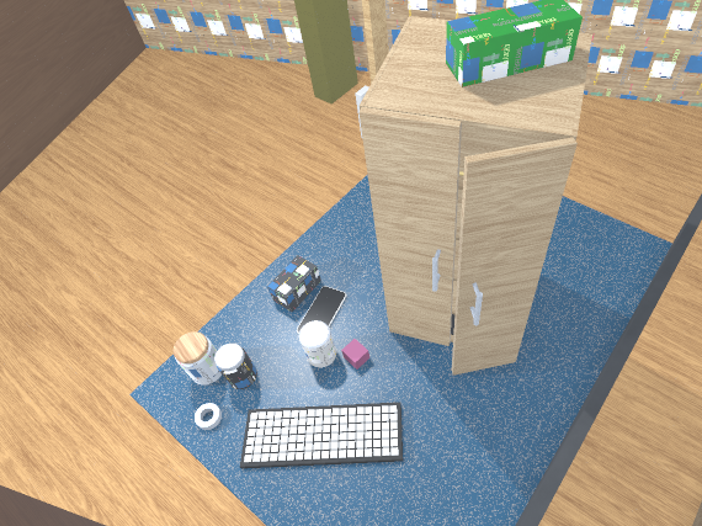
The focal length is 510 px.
How far away does the surface at column 197, row 339 sit from the point where this was shot? In this image, the depth of the surface at column 197, row 339 is roughly 1.23 metres.
How far away does the surface at column 431, row 137 sit from the point where this was shot? In this image, the depth of the surface at column 431, row 137 is roughly 0.77 metres.
How far away does the can near column 318, row 344 sit from the point where this was shot? In this image, the depth of the can near column 318, row 344 is roughly 1.20 metres.
How far away does the box near column 511, row 41 sit from the point where this was shot? In this image, the depth of the box near column 511, row 41 is roughly 0.74 metres.
